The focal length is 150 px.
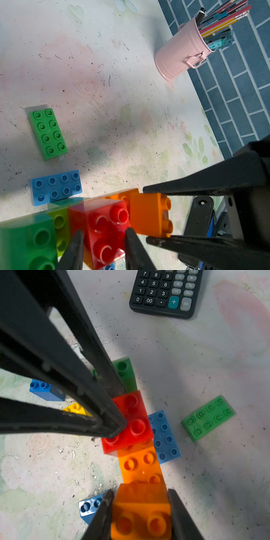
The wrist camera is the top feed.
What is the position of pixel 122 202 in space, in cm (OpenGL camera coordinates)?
(-0.9, -4.2, -9.7)

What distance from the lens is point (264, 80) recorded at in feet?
1.831

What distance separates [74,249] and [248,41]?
0.678 metres

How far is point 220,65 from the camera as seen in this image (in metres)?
0.604

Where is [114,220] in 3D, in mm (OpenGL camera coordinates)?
(-14, -51, -91)

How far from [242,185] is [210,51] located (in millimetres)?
391

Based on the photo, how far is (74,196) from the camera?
196mm

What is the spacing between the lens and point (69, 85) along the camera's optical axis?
25.2 cm

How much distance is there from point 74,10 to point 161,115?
0.960 feet

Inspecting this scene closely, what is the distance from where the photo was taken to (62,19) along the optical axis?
27.9 cm

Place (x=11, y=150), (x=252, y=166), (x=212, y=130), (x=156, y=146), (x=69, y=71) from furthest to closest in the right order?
(x=212, y=130) → (x=156, y=146) → (x=69, y=71) → (x=11, y=150) → (x=252, y=166)

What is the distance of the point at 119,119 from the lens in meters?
0.312

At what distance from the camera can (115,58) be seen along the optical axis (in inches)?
13.95

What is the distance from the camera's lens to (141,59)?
424 millimetres

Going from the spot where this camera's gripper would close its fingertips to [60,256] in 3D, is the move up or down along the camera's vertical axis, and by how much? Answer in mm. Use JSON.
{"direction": "down", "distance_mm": 17}

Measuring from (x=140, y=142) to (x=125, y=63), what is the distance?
18.1cm

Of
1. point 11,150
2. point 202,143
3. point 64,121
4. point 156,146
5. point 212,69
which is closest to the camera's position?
point 11,150

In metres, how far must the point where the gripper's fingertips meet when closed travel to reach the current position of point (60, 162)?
0.150

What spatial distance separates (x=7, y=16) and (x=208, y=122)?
24.38 inches

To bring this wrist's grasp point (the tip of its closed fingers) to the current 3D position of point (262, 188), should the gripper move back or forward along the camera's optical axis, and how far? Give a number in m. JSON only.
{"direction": "forward", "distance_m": 0.019}

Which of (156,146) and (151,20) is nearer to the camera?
(156,146)

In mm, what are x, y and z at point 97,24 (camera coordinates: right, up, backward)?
(-88, 230, -342)

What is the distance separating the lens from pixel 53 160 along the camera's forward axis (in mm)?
199

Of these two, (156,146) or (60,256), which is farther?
(156,146)

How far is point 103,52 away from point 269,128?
56.4cm

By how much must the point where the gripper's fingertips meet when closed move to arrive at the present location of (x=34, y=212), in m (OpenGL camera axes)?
(-0.109, -0.036, -0.077)
